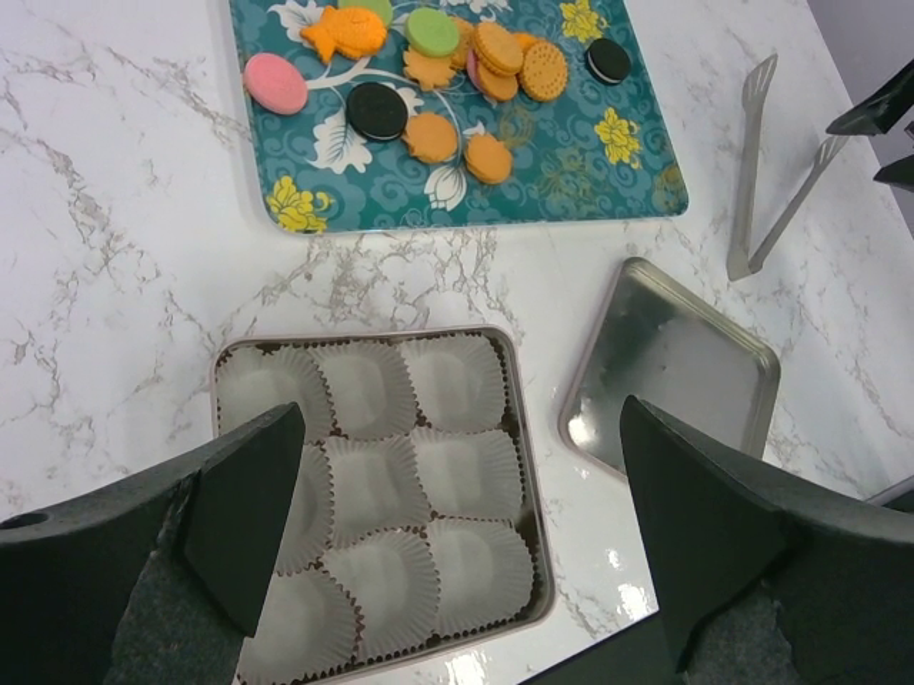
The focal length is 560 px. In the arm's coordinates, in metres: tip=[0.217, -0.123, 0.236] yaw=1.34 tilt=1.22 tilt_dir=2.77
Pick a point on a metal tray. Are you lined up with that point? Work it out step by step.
Metal tray: at (664, 348)
Spot straight below the gripper: (339, 477)
Gap right in the picture ≈ 0.272 m
Gap up in the picture ≈ 0.116 m
Picture right, in the arm's axes = (cos(yaw), sin(yaw)) = (cos(1.34), sin(1.34)) = (0.229, 0.973)
Picture up, in the arm's axes = (-sin(yaw), cos(yaw)) = (-0.973, 0.229)
Move = gap right × picture right + gap up × picture up = 0.272 × (0.229, 0.973) + 0.116 × (-0.973, 0.229) = (-0.051, 0.291) m
Target = tip + move = (0.217, -0.123) + (-0.051, 0.291) = (0.166, 0.168) m
Distance to move = √((-0.051)² + 0.291²) = 0.295 m
Lined up (within 0.02 m)? 0.295 ≥ 0.02, so no
